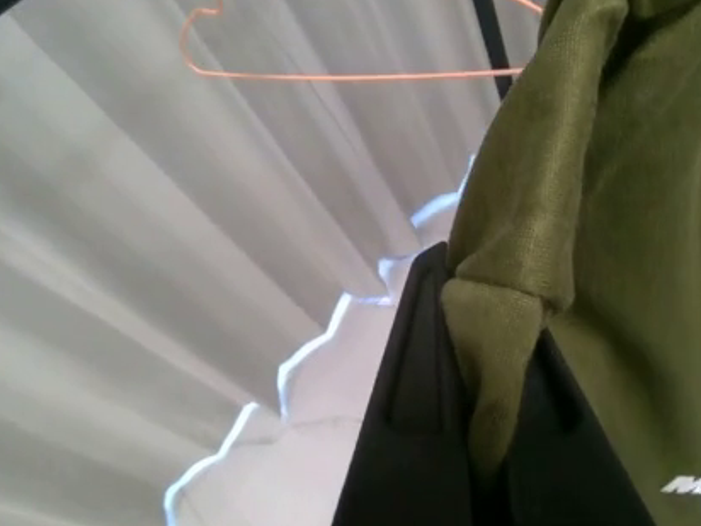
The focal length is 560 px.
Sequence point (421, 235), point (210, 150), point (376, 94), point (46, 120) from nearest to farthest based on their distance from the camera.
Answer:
point (46, 120)
point (210, 150)
point (376, 94)
point (421, 235)

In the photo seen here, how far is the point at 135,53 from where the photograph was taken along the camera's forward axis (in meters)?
0.980

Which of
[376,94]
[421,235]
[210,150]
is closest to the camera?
[210,150]

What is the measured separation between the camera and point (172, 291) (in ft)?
3.954

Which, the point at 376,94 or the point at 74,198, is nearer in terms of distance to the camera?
the point at 74,198

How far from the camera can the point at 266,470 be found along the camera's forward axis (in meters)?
1.363

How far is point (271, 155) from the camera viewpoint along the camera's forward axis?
1189 millimetres

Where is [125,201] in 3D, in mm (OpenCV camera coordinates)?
(-411, -112, 1071)

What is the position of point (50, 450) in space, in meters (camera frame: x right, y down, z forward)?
(-0.606, 0.382, 1.180)

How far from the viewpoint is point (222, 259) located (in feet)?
4.085

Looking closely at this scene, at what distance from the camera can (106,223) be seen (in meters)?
1.065

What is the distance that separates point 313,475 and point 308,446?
7.6 centimetres

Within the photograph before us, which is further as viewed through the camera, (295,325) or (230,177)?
(295,325)

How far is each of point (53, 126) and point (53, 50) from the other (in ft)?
0.389

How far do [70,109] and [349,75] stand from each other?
56.7 cm

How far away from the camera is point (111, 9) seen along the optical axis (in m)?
0.932

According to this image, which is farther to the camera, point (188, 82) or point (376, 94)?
point (376, 94)

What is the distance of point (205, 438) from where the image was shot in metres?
1.417

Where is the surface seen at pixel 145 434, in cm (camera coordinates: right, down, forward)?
(-46.2, 39.3, 130.4)

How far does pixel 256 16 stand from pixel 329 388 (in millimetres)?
871

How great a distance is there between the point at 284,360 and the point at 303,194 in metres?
0.469

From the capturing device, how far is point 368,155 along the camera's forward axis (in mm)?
1311

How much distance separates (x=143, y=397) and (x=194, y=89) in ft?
2.199
